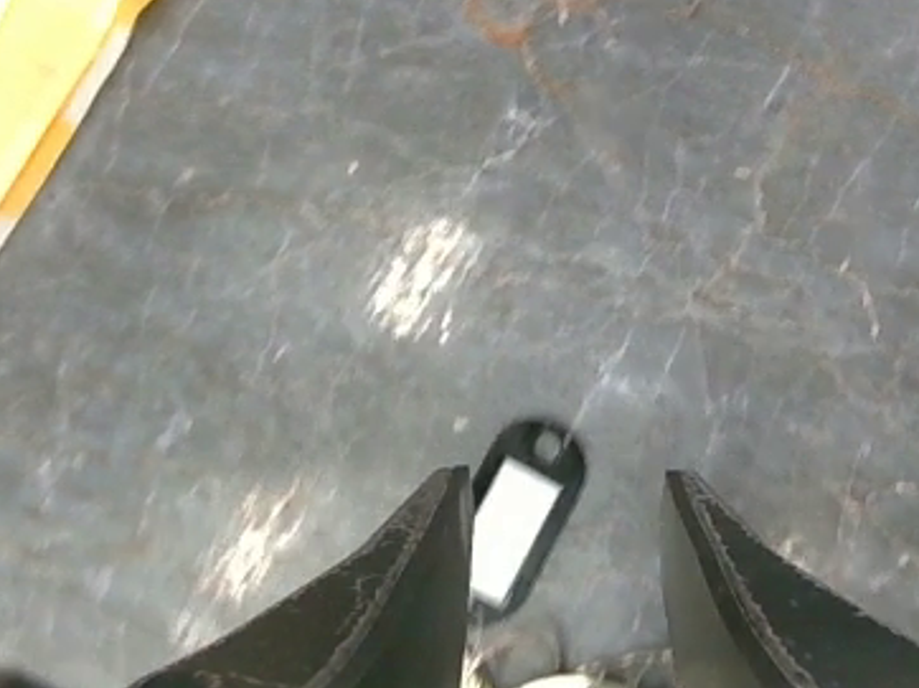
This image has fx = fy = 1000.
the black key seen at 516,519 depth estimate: 0.22 meters.
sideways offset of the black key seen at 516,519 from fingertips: Left by 0.01 meters.
